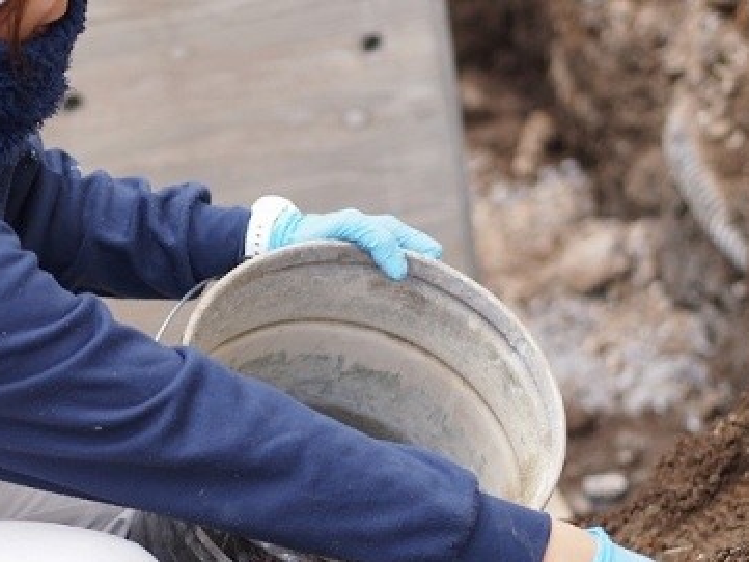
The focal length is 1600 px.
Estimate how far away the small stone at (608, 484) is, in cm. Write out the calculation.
Edge pixels: (581, 490), (629, 482)
True size ≈ 11.4 cm
Size in pixels = sqrt((629 - 581)^2 + (490 - 482)^2) = 49 px
Depth = focal length * true size / size in pixels = 1600 * 11.4 / 49 = 372.2 cm
